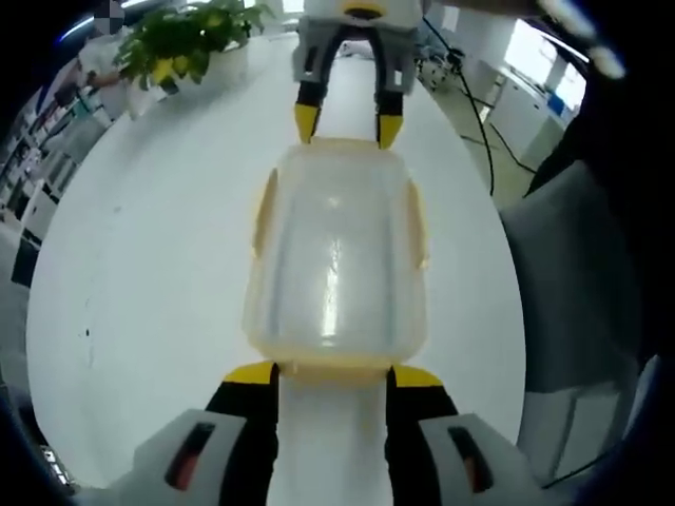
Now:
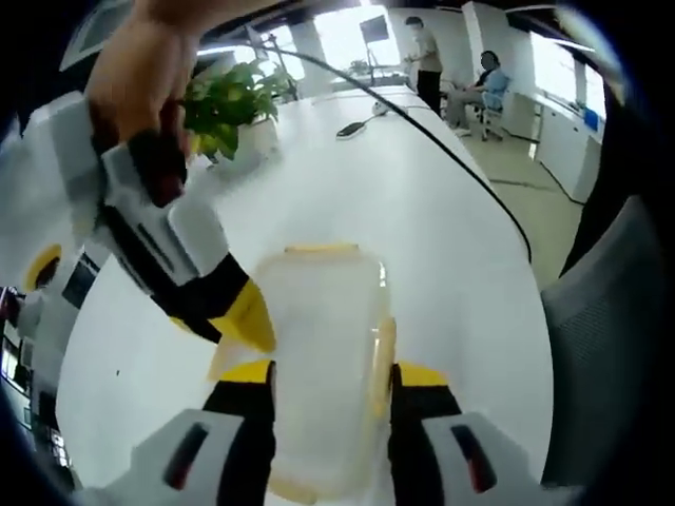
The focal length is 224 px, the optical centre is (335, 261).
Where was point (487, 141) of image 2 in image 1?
[436, 92]
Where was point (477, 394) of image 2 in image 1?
[465, 280]
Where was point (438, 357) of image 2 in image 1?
[431, 248]
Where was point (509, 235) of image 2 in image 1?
[472, 167]
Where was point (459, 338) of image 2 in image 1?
[444, 235]
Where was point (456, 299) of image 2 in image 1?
[436, 206]
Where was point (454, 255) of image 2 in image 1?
[429, 173]
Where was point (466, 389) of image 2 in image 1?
[457, 275]
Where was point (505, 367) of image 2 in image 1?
[481, 261]
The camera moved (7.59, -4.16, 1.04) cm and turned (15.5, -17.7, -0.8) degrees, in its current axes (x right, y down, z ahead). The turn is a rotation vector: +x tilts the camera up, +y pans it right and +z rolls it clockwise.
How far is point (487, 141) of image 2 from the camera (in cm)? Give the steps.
Match in image 1: (436, 92)
Lens distortion: too large to triangulate
Estimated depth ≈ 228.4 cm
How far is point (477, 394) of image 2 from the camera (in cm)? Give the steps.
Match in image 1: (465, 280)
Lens distortion: too large to triangulate
Estimated depth ≈ 13.5 cm
